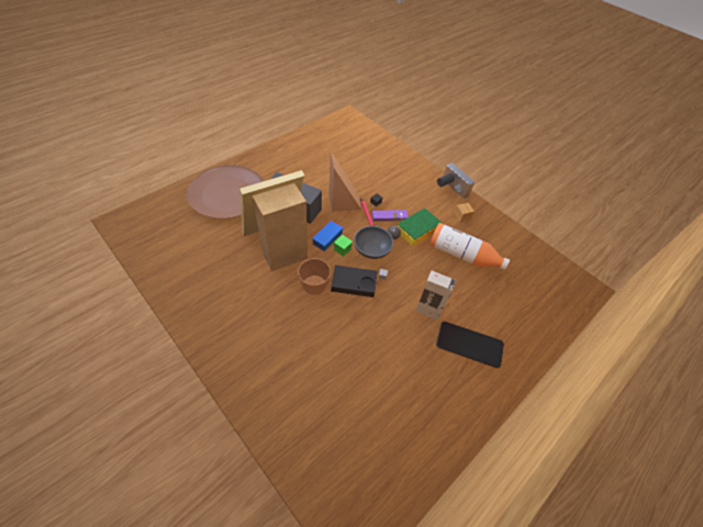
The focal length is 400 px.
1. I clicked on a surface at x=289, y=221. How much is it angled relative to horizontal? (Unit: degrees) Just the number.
90
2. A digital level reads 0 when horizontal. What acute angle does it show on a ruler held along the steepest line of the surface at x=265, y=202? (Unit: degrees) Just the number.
1
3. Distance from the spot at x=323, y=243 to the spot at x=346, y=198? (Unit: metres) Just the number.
0.17
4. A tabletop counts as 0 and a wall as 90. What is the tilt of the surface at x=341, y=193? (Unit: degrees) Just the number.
90
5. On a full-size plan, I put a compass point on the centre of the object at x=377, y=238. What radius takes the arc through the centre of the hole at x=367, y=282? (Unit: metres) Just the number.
0.13
